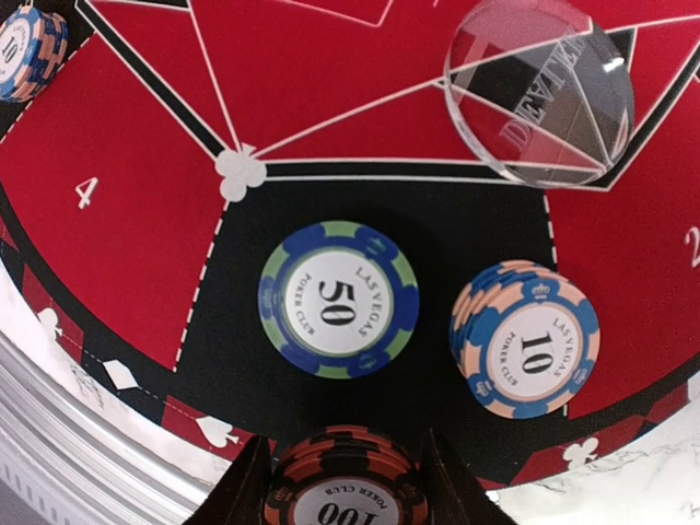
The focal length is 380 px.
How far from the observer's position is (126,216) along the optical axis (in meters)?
0.11

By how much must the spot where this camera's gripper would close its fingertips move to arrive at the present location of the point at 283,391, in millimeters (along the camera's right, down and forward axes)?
(-19, -10, 20)

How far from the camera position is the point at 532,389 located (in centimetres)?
8.9

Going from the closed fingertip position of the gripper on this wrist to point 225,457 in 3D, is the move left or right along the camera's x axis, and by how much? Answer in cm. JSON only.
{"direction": "left", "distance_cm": 4.3}

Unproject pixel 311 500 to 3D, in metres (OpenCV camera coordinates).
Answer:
(-0.007, 0.056, 0.076)

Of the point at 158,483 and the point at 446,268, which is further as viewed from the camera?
the point at 158,483

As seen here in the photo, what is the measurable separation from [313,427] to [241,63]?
117mm

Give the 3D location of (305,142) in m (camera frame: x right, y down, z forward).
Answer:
(-0.010, -0.033, 0.104)

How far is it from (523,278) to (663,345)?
75 millimetres

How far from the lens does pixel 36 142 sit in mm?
114

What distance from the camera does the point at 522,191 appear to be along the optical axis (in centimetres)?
9.9

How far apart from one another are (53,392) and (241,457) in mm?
122

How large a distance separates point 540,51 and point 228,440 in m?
0.16

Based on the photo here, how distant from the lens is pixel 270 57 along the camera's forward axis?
0.332 ft

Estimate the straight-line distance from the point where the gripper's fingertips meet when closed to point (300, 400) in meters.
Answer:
0.03

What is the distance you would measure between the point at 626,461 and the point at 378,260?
136 mm

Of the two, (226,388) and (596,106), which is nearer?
(596,106)

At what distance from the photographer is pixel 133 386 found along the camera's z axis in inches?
4.74

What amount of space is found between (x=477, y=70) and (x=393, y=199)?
45mm

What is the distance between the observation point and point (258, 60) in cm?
10.2

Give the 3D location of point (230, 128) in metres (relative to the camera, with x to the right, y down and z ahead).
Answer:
(-0.033, -0.039, 0.105)

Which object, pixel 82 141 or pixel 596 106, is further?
pixel 82 141

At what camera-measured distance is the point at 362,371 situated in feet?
0.30

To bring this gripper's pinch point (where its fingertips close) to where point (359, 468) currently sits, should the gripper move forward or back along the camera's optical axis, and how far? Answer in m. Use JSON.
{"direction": "back", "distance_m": 0.018}

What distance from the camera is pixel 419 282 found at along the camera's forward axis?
105 mm
